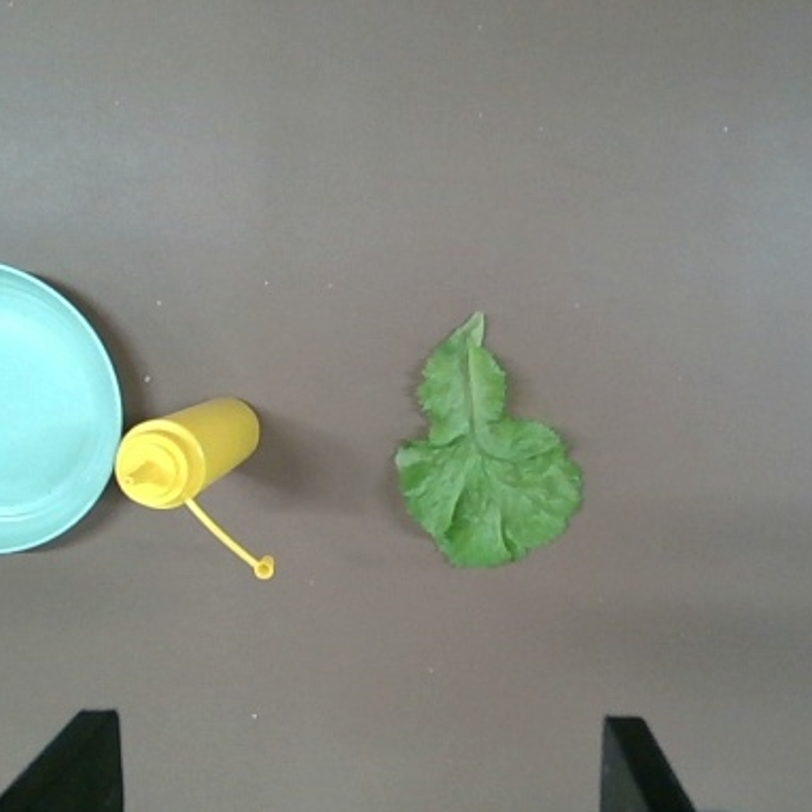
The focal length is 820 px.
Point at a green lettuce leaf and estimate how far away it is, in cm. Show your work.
Pixel: (490, 484)
Edge pixels: (422, 376), (531, 548)
Apparent span = √((531 − 422)² + (548 − 376)²) = 204 px
Real span ≈ 14.1 cm
Distance from the camera = focal length × real span / apparent span = 820 × 14.1 / 204 = 56.7 cm
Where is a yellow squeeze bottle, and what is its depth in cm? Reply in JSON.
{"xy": [174, 454], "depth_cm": 41.8}
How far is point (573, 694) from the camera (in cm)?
59.3
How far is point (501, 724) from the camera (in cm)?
59.8
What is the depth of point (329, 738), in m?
0.603
